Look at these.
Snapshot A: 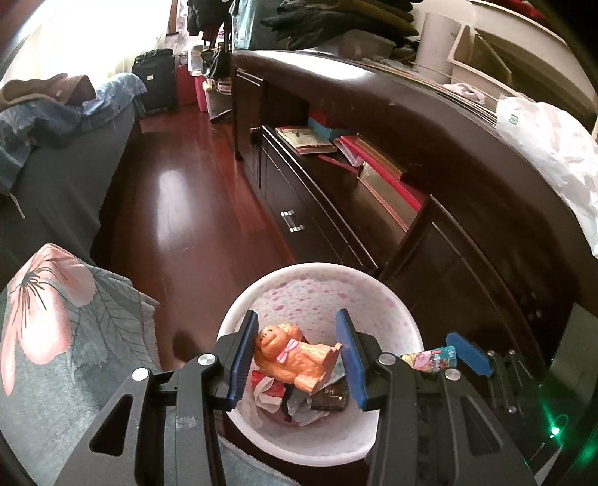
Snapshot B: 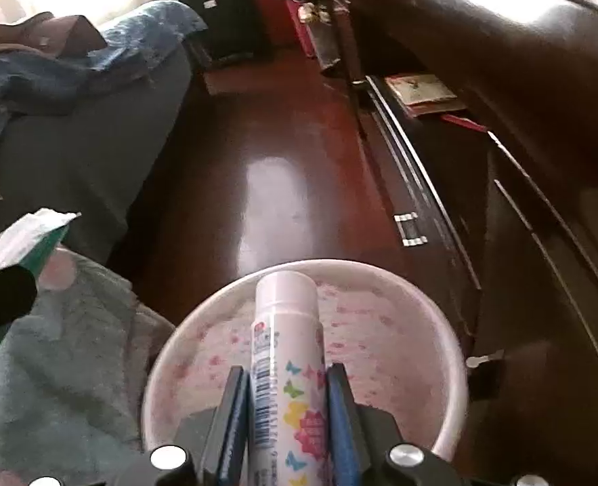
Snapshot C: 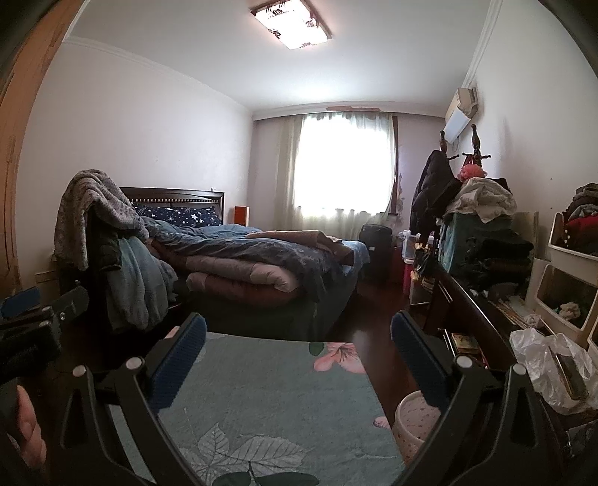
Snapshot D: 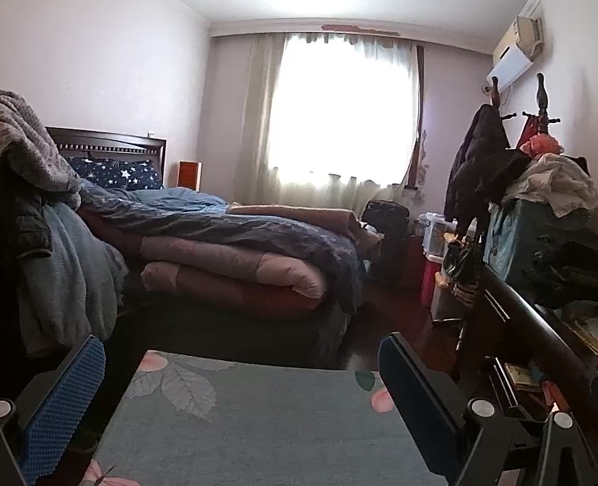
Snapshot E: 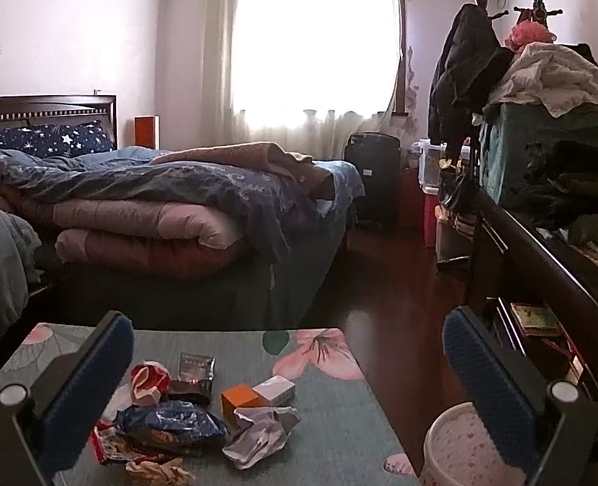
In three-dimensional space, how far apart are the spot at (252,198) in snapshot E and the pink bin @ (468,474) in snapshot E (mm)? Approx. 741 mm.
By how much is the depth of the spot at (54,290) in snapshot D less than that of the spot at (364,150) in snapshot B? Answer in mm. 757 mm.
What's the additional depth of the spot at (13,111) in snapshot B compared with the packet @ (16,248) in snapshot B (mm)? Approx. 517 mm.
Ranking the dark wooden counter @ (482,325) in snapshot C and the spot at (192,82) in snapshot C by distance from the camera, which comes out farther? The spot at (192,82) in snapshot C.
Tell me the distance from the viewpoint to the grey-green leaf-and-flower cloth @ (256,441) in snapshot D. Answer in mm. Approx. 450 mm.
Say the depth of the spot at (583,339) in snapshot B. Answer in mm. Approx. 155 mm.
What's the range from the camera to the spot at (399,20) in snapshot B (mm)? Approx. 359 mm.
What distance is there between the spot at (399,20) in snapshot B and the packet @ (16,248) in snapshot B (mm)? Approx. 377 mm.
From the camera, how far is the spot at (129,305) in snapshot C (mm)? Approx. 668 mm.
